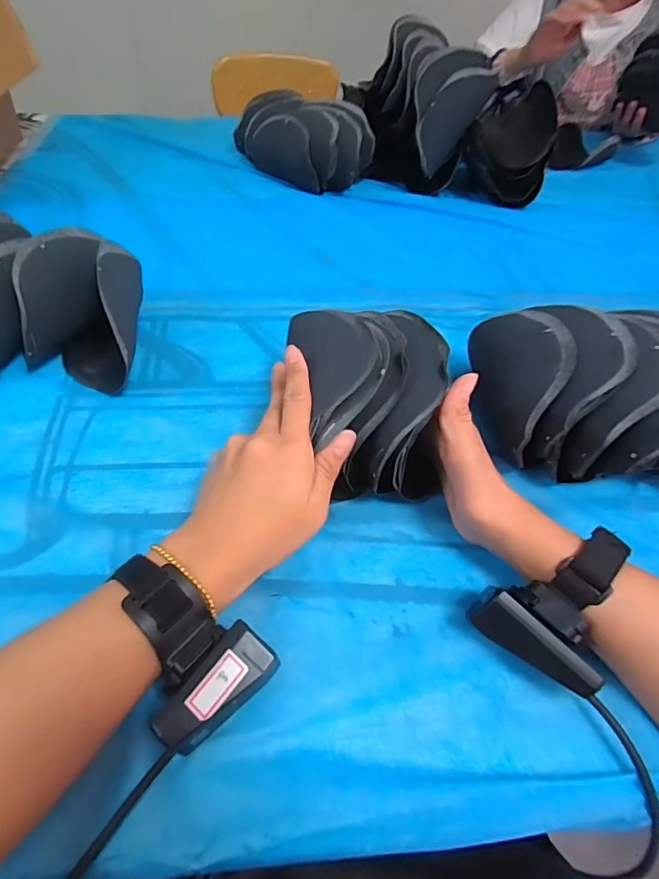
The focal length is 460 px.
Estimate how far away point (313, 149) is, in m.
0.72
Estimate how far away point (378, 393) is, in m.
0.32
